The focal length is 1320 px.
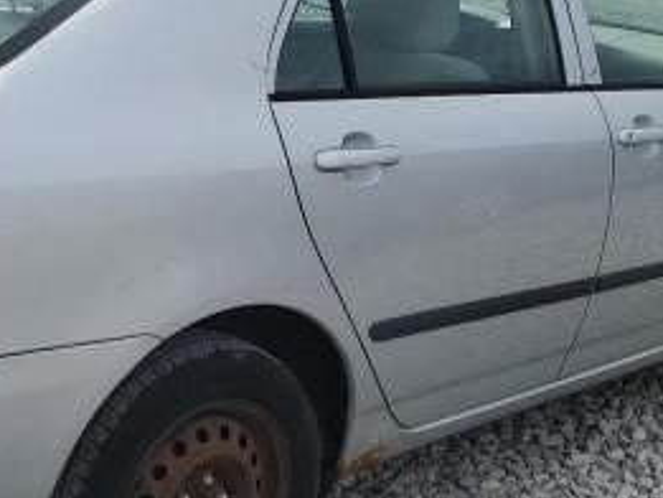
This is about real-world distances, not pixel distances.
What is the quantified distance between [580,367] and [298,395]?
111cm

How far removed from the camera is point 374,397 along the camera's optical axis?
2874 mm

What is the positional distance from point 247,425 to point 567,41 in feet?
4.32

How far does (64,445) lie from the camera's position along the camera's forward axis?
7.32 ft

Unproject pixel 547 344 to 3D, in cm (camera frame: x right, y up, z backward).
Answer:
(52, -23, -331)

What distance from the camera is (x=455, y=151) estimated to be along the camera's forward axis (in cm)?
286

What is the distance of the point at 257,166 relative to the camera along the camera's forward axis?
2.45m

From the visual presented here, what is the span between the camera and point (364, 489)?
3471 millimetres

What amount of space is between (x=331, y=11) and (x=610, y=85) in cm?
94

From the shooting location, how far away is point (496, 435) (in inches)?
152

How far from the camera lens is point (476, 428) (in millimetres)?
3539

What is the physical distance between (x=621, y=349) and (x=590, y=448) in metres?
0.39

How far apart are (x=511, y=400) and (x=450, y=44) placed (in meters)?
0.89

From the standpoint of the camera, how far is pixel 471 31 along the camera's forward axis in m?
3.13

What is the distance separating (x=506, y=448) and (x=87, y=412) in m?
1.82

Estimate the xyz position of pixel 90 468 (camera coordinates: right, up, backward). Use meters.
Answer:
(-0.43, -0.39, -2.30)

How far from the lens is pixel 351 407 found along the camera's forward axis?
283cm

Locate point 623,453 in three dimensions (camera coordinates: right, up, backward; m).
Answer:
(0.82, -0.58, -3.85)
